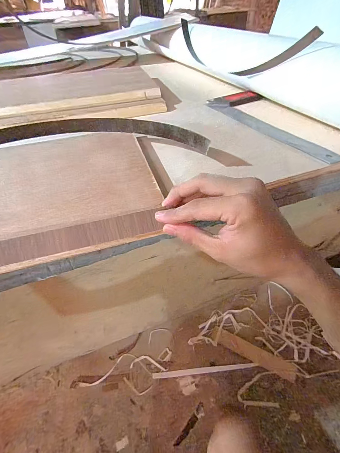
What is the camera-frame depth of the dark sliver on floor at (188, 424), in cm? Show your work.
Edges: (203, 403), (175, 447)
Real size parallel to the image plane ≈ 16.7 cm
Apparent size = √((203 - 175)² + (447 - 403)²) = 52 px
Focal length ≈ 240 px
Distance from the camera = focal length × real size / apparent size = 240 × 16.7 / 52 = 77.1 cm
